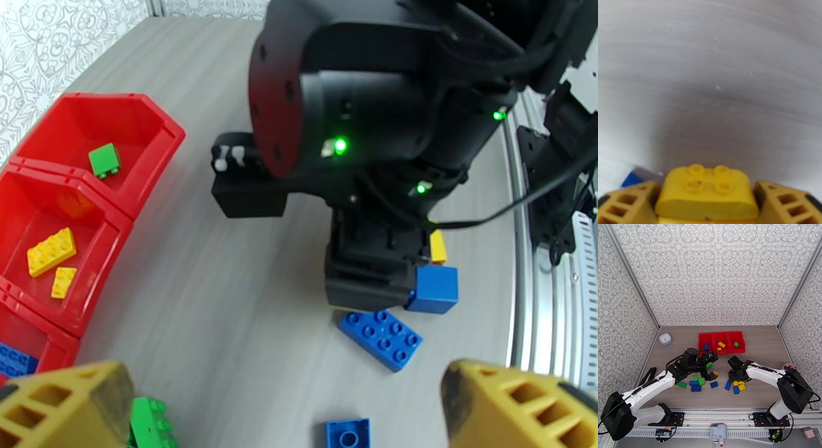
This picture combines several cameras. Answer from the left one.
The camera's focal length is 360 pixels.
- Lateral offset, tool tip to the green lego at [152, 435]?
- To be in line with the green lego at [152, 435], the fingertips should slide 4 inches left.
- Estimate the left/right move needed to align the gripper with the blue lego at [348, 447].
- Seen from the wrist camera, the blue lego at [348, 447] is offset from the fingertips by 2 inches right.
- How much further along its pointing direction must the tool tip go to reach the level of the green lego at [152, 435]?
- Counting only the direction the gripper points, the green lego at [152, 435] is ahead of the jaw tips by 2 inches.
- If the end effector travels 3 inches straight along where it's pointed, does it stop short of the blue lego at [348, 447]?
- no
